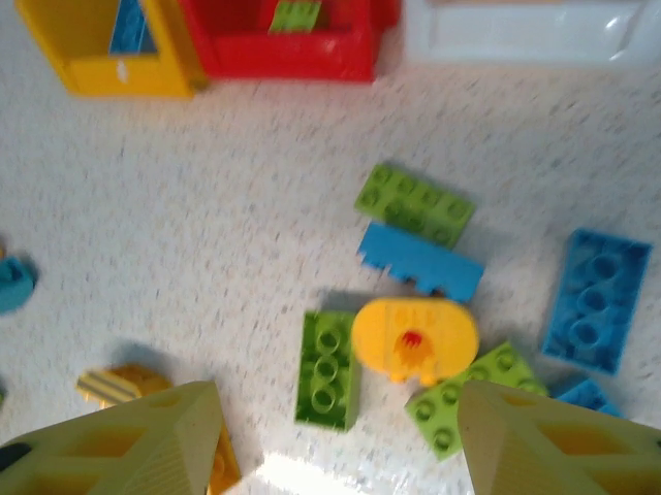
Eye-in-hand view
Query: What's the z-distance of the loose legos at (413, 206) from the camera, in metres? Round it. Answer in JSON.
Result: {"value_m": 0.23}
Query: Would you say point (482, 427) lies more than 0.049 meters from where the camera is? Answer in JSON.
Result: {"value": true}
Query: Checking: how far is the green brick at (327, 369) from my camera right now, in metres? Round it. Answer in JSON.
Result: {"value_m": 0.23}
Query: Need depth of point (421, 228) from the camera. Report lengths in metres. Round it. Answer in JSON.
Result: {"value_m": 0.23}
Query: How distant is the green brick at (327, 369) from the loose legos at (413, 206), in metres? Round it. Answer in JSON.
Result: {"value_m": 0.11}
